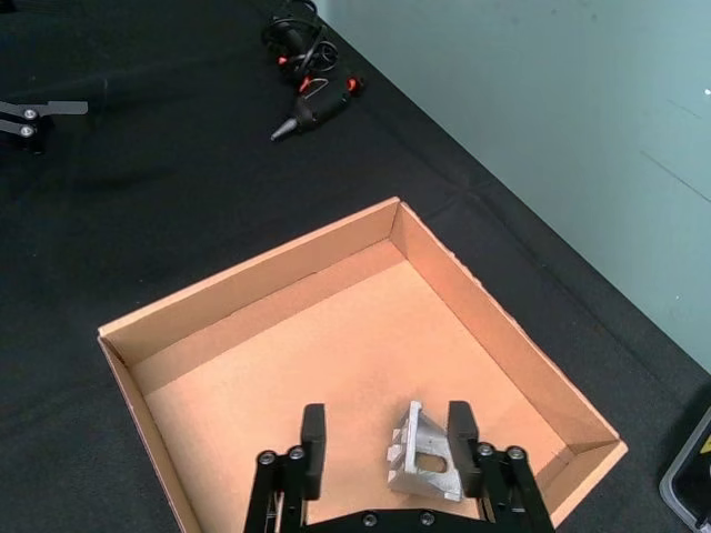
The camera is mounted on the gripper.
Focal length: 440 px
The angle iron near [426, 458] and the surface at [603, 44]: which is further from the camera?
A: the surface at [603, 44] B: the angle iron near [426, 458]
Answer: A
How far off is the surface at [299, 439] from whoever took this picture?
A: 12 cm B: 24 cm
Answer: B
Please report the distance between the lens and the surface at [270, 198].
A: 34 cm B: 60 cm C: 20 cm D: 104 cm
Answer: A
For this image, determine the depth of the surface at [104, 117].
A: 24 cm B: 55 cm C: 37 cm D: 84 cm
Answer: C
